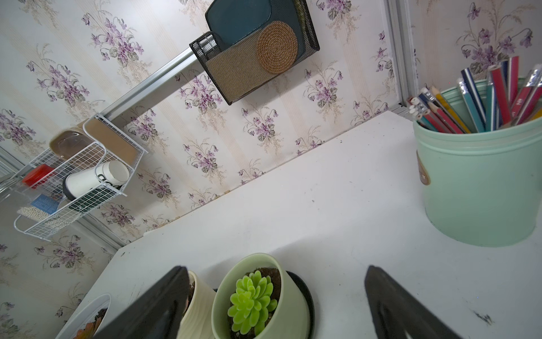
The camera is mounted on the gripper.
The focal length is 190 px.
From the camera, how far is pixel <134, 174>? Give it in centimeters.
Maybe 68.9 centimeters.
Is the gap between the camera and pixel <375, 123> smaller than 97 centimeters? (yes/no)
yes
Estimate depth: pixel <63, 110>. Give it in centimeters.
Approximately 57.8 centimeters.
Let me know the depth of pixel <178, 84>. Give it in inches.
Roughly 22.2 inches from the viewpoint.
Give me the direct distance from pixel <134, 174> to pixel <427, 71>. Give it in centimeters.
Just about 96.1 centimeters.
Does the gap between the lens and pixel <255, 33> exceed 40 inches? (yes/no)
no
